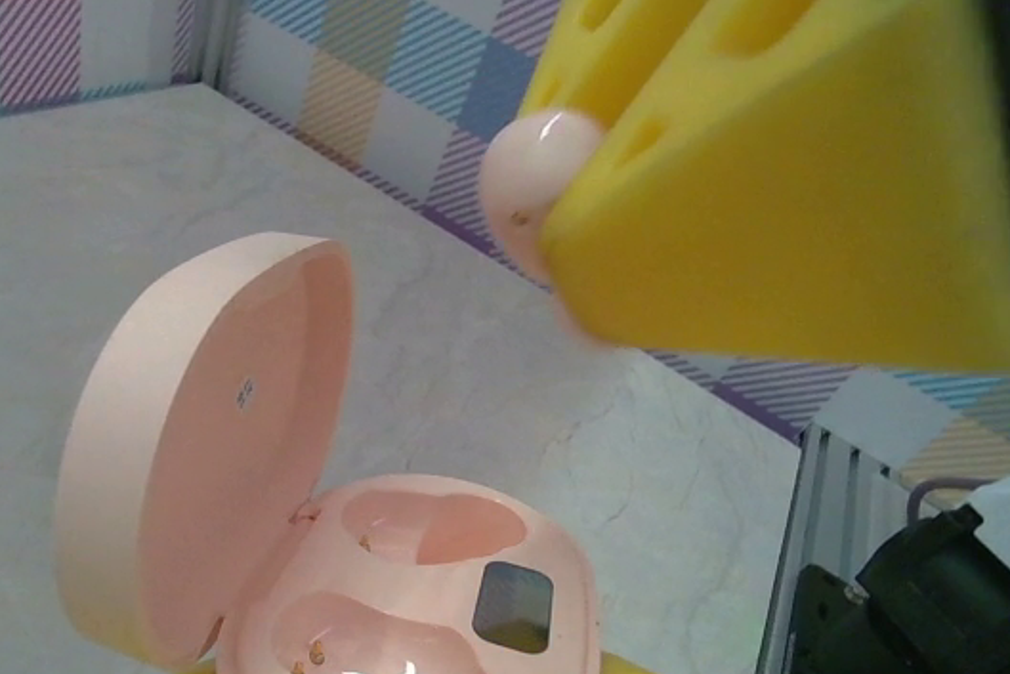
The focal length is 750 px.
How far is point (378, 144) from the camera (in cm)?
79.8
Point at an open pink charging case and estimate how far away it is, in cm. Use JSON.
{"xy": [413, 661], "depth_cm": 8.0}
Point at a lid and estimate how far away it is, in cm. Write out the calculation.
Pixel: (207, 474)
Edges: (128, 654), (268, 234)
Span in pixels = √((268 - 128)² + (654 - 234)²) = 443 px
Real span ≈ 4.4 cm
Depth = focal length × real span / span in pixels = 750 × 4.4 / 443 = 7.4 cm
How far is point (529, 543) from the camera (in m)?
0.097
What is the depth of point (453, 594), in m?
0.086
